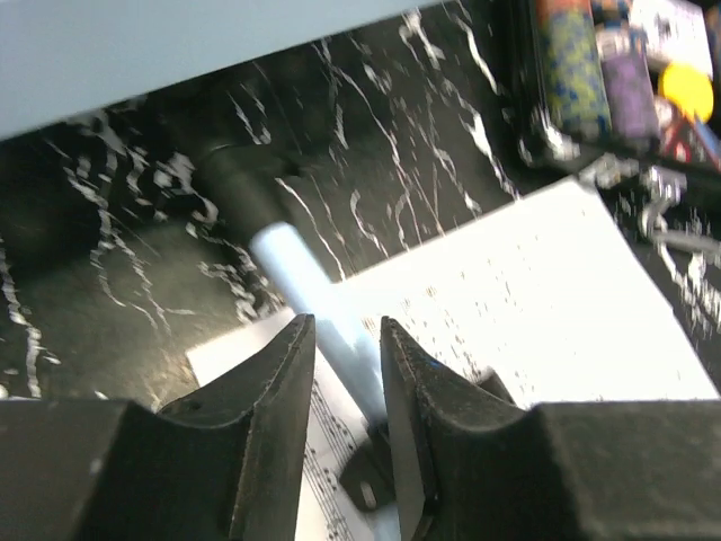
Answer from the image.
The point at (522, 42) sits 12 in from the camera.
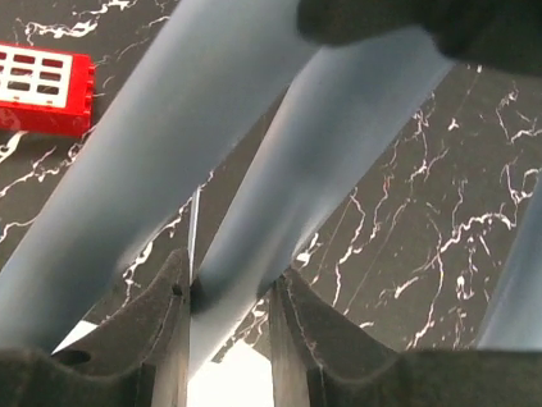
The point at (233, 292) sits 5 in from the camera.
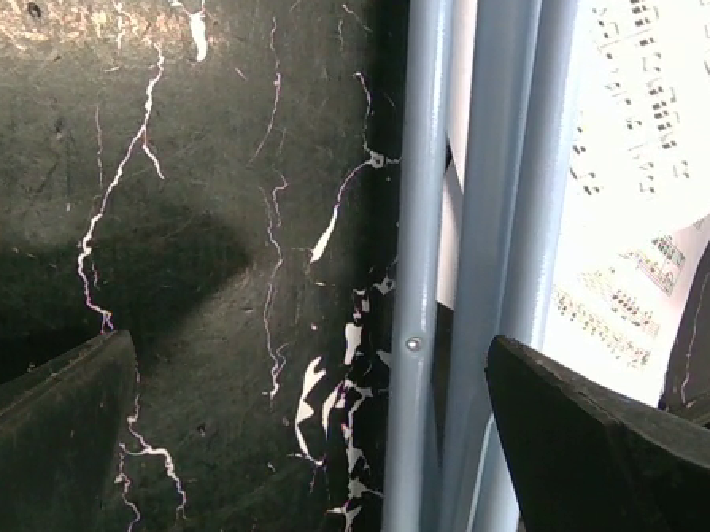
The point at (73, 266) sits 6 in from the camera.
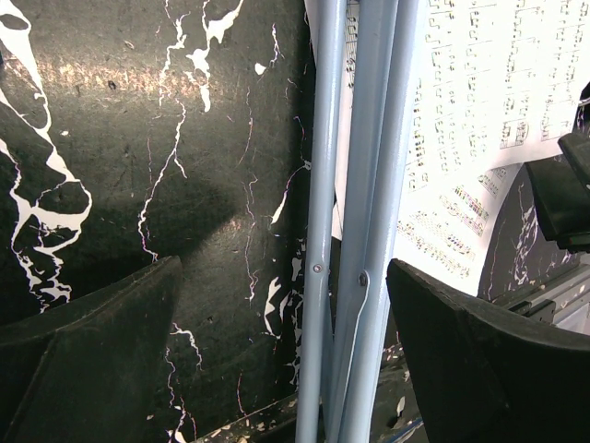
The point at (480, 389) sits 3 in from the camera.
